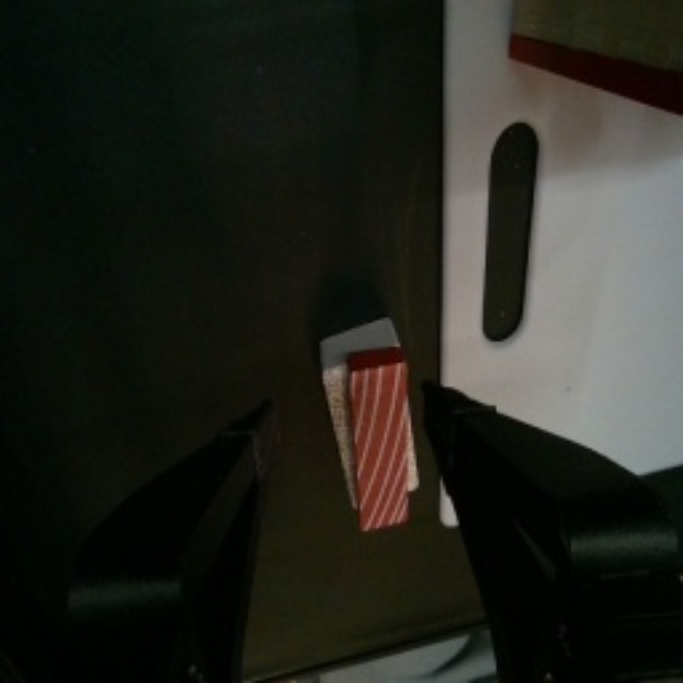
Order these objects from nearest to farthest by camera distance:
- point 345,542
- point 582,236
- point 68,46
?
point 68,46
point 582,236
point 345,542

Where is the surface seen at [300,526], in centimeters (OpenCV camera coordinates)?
(-2.6, 8.4, 25.8)

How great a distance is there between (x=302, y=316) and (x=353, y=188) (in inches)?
2.03

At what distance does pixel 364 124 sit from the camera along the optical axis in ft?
0.56

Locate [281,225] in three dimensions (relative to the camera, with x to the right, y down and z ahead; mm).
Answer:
(-27, -39, 185)

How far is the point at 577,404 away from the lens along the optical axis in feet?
0.79

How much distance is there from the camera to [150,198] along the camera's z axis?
17.6 cm

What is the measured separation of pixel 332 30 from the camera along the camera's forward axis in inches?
6.25

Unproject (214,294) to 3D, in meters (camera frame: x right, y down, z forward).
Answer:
(-0.060, -0.017, 0.195)

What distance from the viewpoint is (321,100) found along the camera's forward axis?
167mm

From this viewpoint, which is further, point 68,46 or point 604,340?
point 604,340

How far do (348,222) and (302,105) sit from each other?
0.04 metres

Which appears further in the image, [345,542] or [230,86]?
[345,542]

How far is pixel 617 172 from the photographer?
0.19m

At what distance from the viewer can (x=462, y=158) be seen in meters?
0.18

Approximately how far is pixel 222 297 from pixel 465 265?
0.377 feet

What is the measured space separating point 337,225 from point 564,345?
133 millimetres

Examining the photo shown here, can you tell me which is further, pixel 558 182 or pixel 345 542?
pixel 345 542

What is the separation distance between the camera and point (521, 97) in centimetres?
17.3

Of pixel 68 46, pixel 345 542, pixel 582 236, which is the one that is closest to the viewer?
pixel 68 46

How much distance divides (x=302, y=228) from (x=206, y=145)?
47mm

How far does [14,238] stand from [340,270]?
0.14 metres

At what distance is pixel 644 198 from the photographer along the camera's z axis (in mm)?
198
